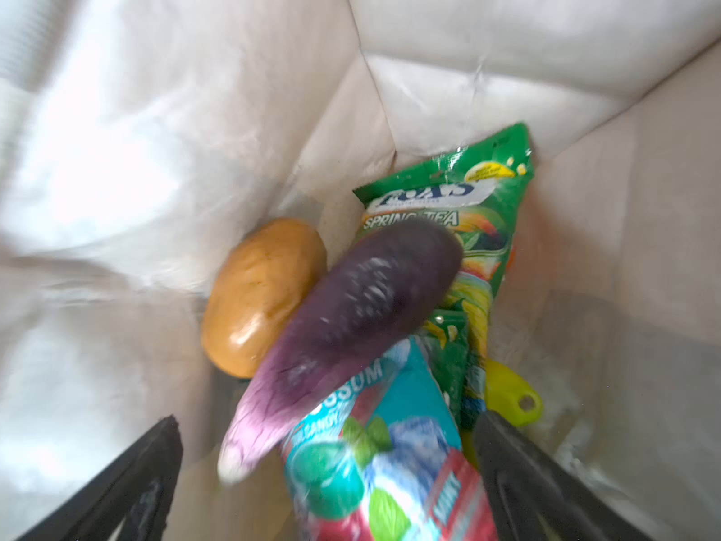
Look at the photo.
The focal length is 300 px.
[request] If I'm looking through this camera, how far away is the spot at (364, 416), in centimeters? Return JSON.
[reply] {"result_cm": 13.6}
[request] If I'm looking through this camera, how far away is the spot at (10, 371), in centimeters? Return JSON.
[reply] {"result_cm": 9.6}
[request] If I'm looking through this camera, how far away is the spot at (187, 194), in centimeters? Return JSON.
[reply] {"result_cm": 12.0}
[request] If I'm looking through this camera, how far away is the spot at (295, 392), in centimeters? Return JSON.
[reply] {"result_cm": 12.3}
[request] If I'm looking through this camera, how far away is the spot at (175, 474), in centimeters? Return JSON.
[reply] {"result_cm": 8.9}
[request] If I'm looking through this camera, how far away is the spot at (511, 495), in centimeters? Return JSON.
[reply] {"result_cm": 8.7}
